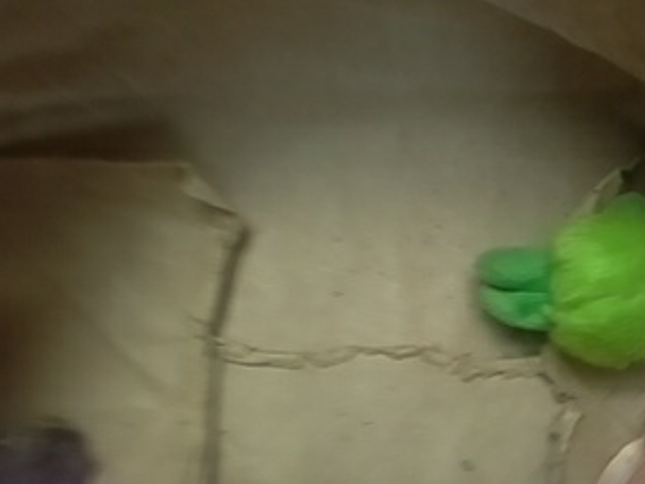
1. depth from camera for the spot at pixel <279, 100>
Use metres. No need to be exact.
0.22 meters
2. what's the real distance the spot at pixel <550, 461> to the spot at pixel <629, 217>
Use metres. No need to be exact.
0.07 meters
3. Is the spot at pixel <629, 217> less than 0.1 meters from the camera?
nope
4. Check whether the distance from the camera to the spot at pixel <550, 461> exceeds 0.09 meters.
yep
5. Camera-to-spot at pixel <395, 478> range (metres)? No need to be exact.
0.20 meters
